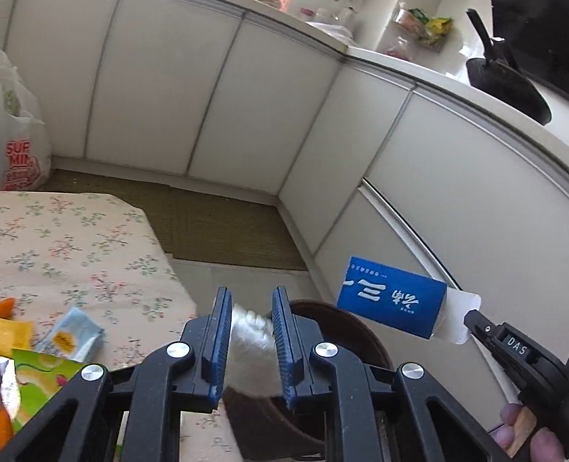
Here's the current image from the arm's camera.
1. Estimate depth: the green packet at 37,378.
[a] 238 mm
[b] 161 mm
[b]
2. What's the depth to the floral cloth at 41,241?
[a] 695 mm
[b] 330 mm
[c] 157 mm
[b]
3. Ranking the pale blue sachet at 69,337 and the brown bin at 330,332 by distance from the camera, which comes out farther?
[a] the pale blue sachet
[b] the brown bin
[b]
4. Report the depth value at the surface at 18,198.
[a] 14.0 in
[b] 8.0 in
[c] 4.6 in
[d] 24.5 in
[a]
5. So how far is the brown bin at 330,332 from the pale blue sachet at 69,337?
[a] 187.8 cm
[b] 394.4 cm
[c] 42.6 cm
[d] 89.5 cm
[c]
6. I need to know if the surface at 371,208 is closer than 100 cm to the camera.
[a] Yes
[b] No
[a]
